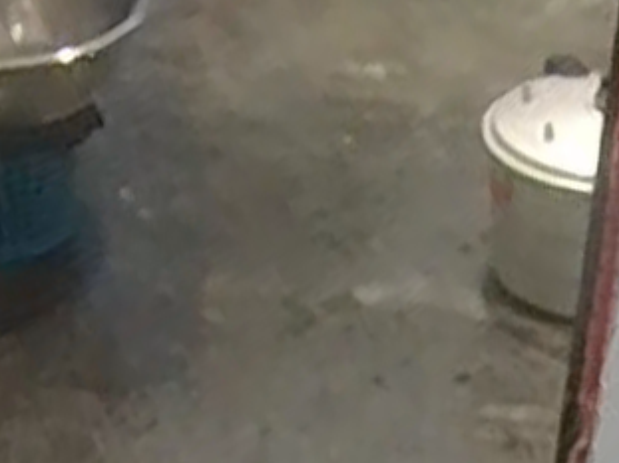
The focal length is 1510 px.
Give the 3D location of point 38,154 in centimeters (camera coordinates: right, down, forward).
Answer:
(-42.3, -12.3, 241.7)

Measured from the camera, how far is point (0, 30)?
8.070ft

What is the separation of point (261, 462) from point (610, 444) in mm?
1442

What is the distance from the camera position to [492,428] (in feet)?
6.959

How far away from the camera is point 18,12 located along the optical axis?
7.915 ft

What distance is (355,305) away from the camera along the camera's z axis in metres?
2.397

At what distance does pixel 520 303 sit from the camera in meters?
2.315

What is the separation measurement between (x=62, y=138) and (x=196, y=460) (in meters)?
0.602

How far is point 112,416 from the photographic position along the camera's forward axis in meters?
2.157

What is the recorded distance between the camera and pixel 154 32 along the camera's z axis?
9.586ft

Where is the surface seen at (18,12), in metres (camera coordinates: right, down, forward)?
(-0.455, -0.345, 2.413)

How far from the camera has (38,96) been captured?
2293mm

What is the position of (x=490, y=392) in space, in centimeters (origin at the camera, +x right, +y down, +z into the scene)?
(27.3, 24.3, 226.6)

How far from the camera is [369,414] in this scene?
2.211 meters
